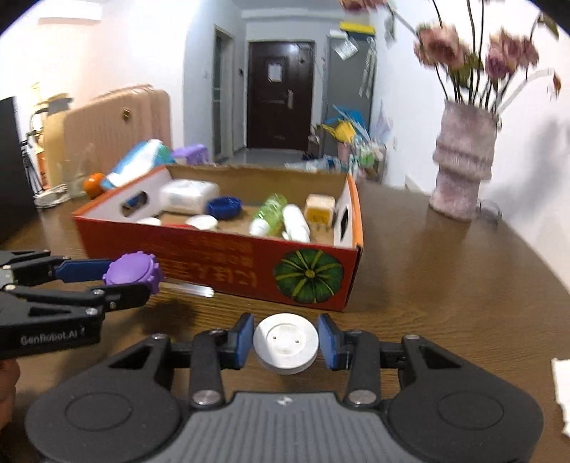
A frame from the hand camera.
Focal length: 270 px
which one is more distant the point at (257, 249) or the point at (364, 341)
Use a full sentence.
Between the point at (257, 249) and the point at (364, 341), the more distant from the lens is the point at (257, 249).

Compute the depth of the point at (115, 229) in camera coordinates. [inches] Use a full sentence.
In this image, the depth of the point at (115, 229) is roughly 9 inches.

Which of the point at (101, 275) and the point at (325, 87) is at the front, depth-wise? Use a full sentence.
In the comparison between the point at (101, 275) and the point at (325, 87), the closer to the camera is the point at (101, 275).

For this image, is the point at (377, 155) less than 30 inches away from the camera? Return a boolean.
false

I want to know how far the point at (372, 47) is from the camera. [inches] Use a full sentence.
The point at (372, 47) appears at a camera distance of 82 inches.

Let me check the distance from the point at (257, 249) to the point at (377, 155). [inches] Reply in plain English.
Straight-line distance, the point at (257, 249) to the point at (377, 155): 75 inches.

